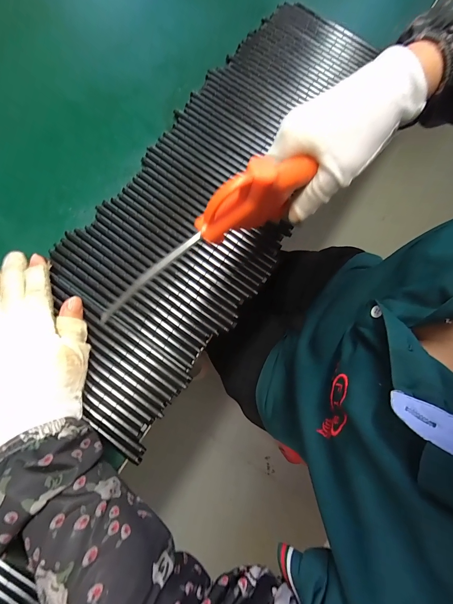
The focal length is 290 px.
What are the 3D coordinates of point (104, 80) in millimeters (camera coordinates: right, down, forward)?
(-141, -256, 331)

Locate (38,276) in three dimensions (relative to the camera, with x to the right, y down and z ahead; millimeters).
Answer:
(-165, -22, 252)

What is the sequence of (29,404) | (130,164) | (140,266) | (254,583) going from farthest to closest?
(130,164) > (140,266) > (29,404) > (254,583)

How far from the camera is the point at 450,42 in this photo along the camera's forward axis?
0.171 meters

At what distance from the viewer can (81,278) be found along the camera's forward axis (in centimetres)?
27.3

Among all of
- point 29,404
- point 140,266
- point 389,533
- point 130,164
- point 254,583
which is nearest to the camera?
point 389,533

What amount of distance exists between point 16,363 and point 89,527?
5.40 inches

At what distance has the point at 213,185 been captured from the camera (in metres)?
0.305

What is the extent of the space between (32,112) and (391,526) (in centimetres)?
47.9

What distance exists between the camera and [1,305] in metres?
0.251

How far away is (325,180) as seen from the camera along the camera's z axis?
0.648 feet

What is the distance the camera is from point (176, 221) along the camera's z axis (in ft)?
0.960

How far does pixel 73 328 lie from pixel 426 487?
26.5 centimetres

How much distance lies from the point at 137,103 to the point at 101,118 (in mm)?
45

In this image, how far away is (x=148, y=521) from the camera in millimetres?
208

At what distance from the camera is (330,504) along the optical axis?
193mm

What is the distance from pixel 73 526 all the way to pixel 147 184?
0.950 ft

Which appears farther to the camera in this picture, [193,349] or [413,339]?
[193,349]

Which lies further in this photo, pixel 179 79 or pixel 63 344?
pixel 179 79

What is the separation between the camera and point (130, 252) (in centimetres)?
28.2

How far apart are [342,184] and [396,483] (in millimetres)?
189

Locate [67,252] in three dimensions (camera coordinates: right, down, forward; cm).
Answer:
(-15.4, -4.8, 27.8)
